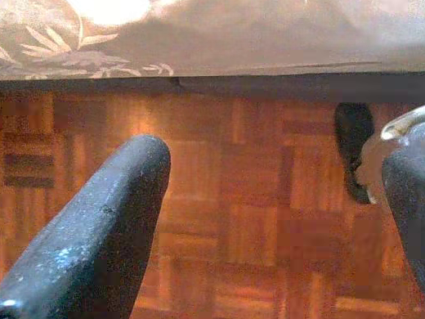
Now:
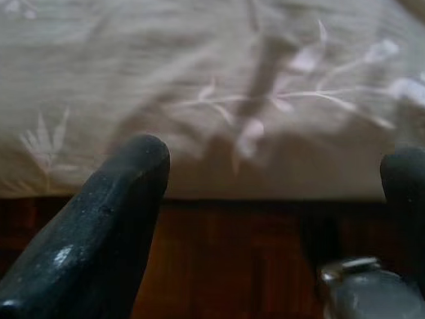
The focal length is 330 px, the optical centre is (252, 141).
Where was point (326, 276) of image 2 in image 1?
[387, 135]
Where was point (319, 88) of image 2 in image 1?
out of view
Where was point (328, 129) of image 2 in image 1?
out of view
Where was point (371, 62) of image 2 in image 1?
out of view
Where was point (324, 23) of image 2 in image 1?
out of view
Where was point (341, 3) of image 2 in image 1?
out of view
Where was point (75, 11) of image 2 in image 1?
out of view
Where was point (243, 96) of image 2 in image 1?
out of view
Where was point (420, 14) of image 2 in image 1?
out of view
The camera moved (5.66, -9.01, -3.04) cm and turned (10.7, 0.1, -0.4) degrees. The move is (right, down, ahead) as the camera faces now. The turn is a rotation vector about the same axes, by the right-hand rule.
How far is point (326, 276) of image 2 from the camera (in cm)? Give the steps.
Same point in image 1: (387, 135)
Lens distortion: small
Without the rotation = (387, 135) rotated by (-10.7, -0.1, 0.4) degrees = (388, 198)
Disparity in y = 198 - 276 = -78 px
Pixels from centre = 198 - 141 = 57 px
Depth = (focal length * move down - pixels from centre * move ahead) / disparity = (330 * (-9.01) - 57 * (-3.04)) / (-78) = (-2973.3 - (-173.28)) / (-78) = -2800.02 / (-78) = 35.9 cm
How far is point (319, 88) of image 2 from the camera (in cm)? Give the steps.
Same point in image 1: out of view, so can't triangulate
Depth by eye ≈ 24.9 cm
